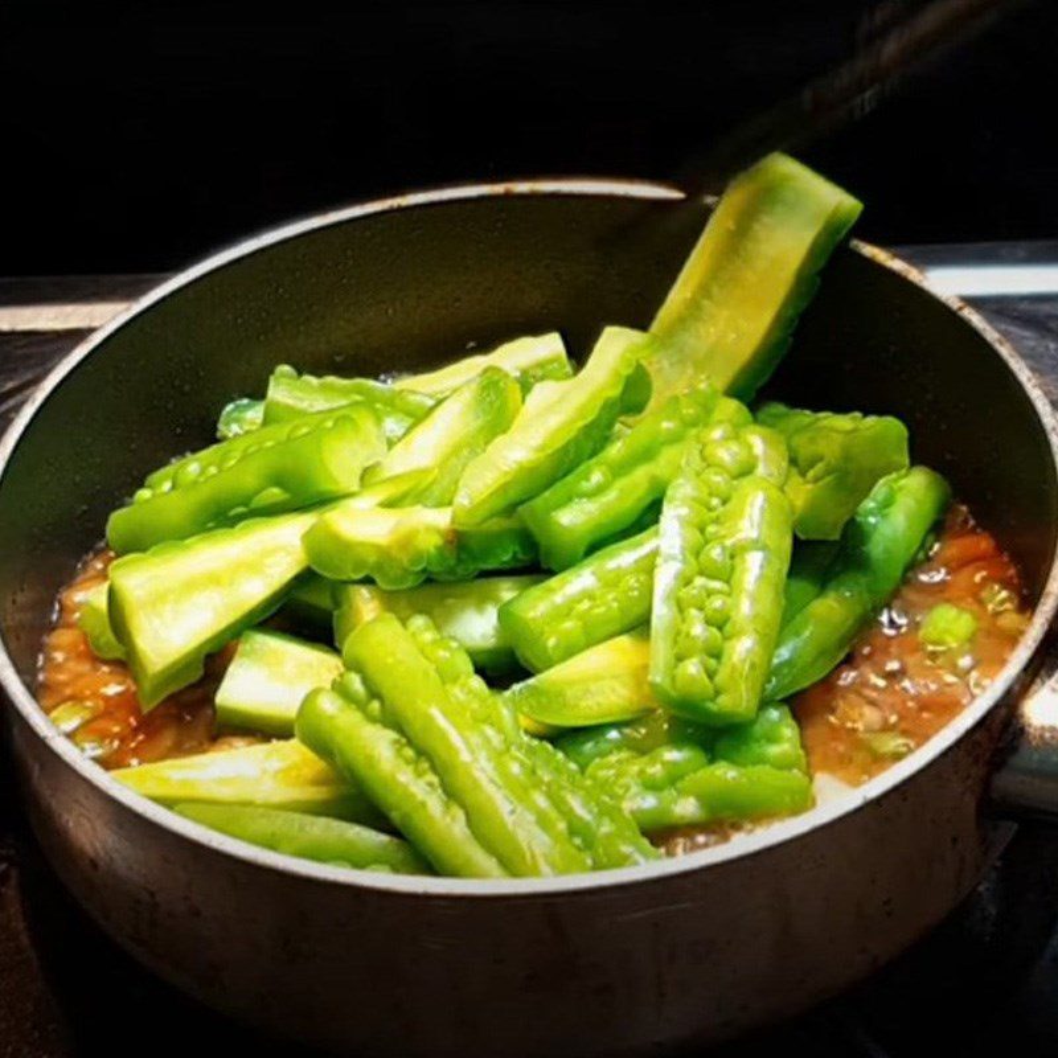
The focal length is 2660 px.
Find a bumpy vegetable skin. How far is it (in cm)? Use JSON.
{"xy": [720, 574], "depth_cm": 57.4}
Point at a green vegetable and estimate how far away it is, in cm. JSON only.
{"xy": [500, 759], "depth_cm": 53.3}
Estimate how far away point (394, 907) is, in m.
0.494
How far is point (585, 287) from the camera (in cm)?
71.6
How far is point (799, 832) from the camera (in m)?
0.497
